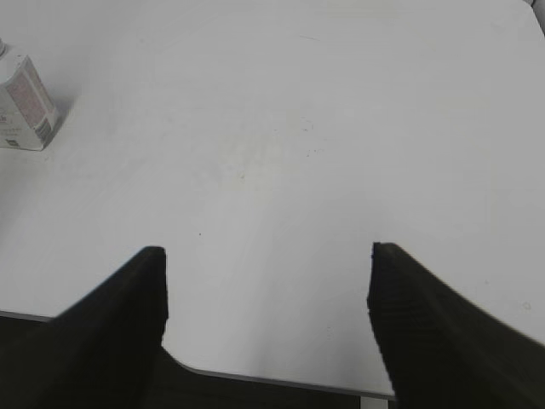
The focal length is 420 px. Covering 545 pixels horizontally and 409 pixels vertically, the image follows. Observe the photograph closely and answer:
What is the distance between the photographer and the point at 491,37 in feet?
1.906

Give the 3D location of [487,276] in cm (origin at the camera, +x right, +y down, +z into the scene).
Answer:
(18.7, 7.7, 36.9)

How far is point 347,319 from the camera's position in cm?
34.4

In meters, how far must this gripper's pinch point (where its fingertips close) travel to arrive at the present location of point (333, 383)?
0.233

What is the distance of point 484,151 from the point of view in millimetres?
457

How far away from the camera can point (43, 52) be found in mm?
548

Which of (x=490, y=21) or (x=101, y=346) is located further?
(x=490, y=21)

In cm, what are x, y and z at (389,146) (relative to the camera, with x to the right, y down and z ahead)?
(12.7, -4.7, 46.0)

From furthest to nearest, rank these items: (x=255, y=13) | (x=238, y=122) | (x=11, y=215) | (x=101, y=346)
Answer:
1. (x=255, y=13)
2. (x=238, y=122)
3. (x=11, y=215)
4. (x=101, y=346)

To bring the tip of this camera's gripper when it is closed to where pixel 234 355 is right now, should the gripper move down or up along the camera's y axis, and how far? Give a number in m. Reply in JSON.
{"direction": "down", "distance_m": 0.104}

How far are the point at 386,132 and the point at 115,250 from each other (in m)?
0.309

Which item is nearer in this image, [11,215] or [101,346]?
[101,346]

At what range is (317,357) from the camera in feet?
1.069

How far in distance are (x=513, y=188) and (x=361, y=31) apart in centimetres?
29.7

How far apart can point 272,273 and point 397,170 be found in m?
0.176

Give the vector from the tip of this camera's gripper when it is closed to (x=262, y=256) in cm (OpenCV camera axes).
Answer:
(-0.9, 3.5, 25.6)

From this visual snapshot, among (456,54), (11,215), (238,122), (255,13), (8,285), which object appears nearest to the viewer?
(8,285)

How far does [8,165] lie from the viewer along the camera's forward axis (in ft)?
1.427

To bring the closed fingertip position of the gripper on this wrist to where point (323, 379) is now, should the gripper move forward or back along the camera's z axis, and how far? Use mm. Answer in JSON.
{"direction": "forward", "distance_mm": 195}

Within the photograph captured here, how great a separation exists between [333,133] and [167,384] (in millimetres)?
298

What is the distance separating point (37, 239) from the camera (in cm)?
38.4

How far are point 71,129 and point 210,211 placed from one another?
0.195 meters

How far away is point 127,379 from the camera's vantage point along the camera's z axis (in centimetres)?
9.1

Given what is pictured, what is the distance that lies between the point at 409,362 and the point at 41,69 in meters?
0.572

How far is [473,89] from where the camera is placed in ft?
1.695

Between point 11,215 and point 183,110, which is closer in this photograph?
point 11,215

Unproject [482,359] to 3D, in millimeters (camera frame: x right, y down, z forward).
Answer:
(33, 27, 67)
